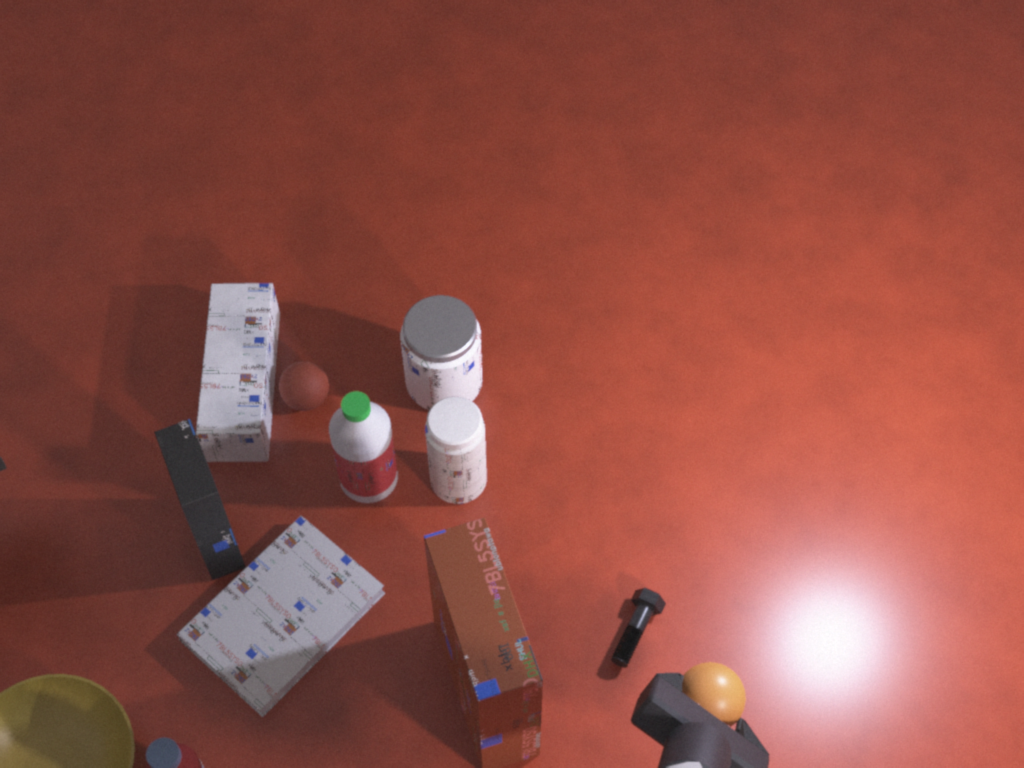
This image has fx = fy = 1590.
Prompt: What distance is the box at <238, 373> from the camera at? No need to be exact.
Response: Depth: 1.8m.

Prompt: How far is the jar at <441, 350> from me, looking through this camera? No need to be exact.
Response: It's 1.7m away.

Prompt: Quick sanity check: the book at <281, 615> more than 4m out from the camera?
Response: nope

Prompt: If you measured straight from point <319, 559> to point <664, 346> with a ruler, what would you get? No need to be exact.
Response: Estimated: 0.5m.

Prompt: Please tell me the depth of point <265, 312> as seen from the camera. No need to be exact.
Response: 1.8m.

Prompt: What's the depth of point <435, 630> in this frame? No need to be exact.
Response: Estimated at 1.7m.

